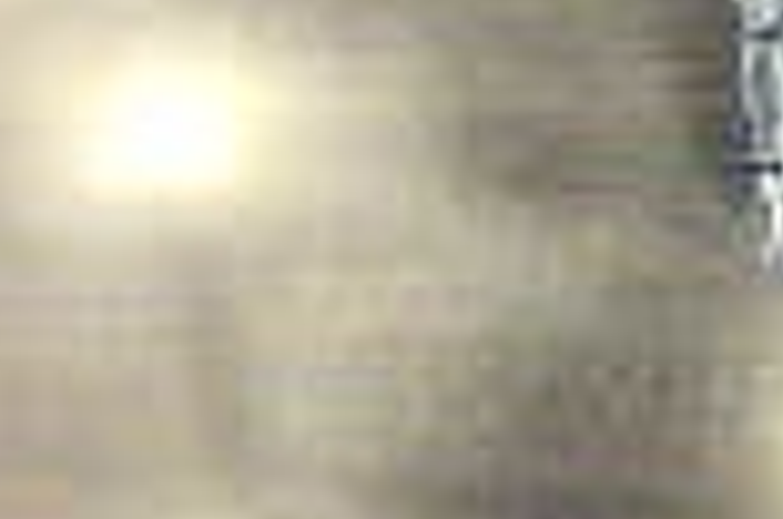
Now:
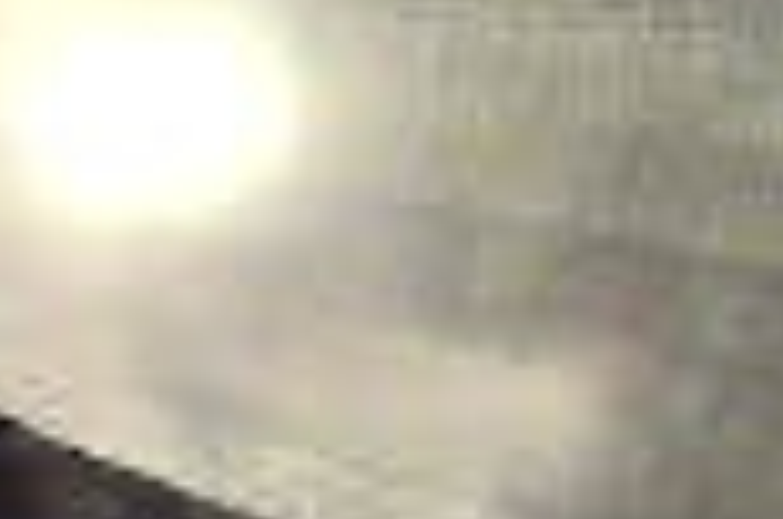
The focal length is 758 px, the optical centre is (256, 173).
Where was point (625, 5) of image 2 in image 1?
[359, 384]
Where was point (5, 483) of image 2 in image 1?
out of view
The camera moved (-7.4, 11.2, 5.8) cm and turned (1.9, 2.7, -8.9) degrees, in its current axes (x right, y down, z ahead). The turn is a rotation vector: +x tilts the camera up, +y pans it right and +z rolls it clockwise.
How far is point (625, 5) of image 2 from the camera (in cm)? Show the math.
In image 1: (359, 384)
Lens distortion: too large to triangulate
Depth ≈ 16.1 cm
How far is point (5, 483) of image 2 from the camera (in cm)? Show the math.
In image 1: out of view, so can't triangulate
Depth ≈ 127.2 cm
